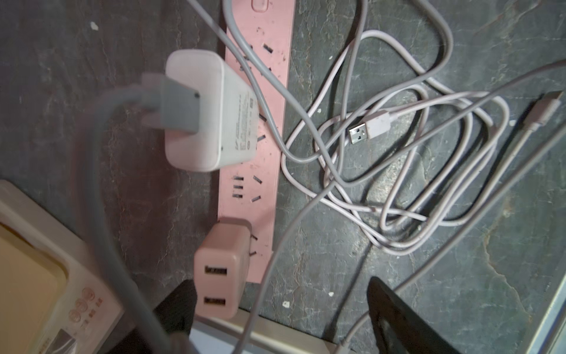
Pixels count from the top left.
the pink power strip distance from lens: 0.130 m.
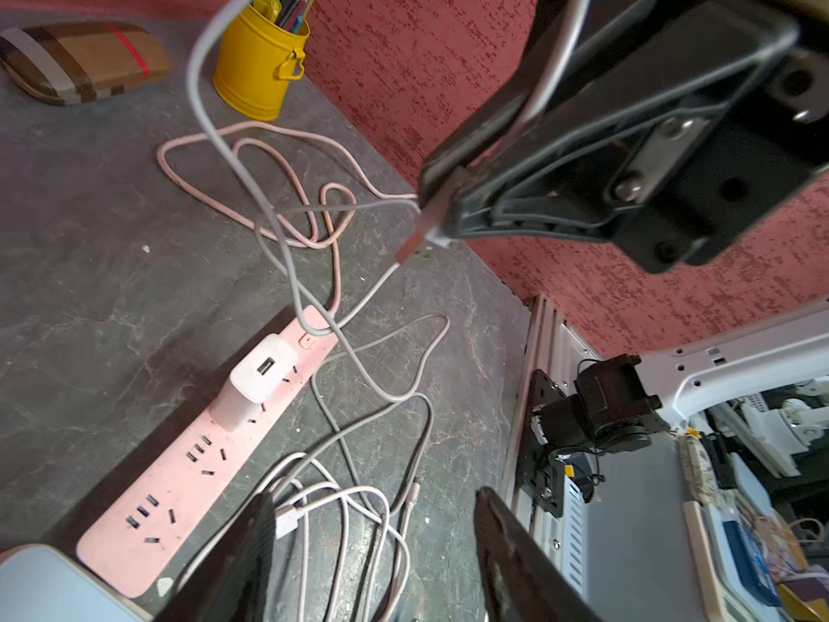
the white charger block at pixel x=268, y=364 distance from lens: 0.226 m.
